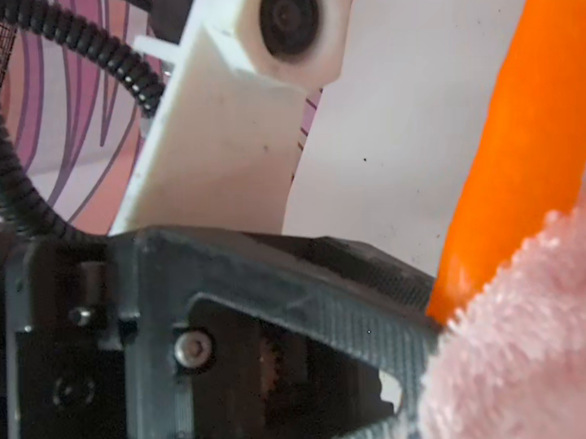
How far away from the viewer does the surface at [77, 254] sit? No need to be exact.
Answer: 14cm
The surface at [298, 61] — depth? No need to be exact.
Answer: 15cm
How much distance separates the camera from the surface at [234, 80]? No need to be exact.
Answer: 16cm
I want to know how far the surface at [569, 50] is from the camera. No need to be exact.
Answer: 8cm
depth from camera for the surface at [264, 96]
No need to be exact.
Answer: 16cm
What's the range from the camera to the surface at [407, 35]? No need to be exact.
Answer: 50cm
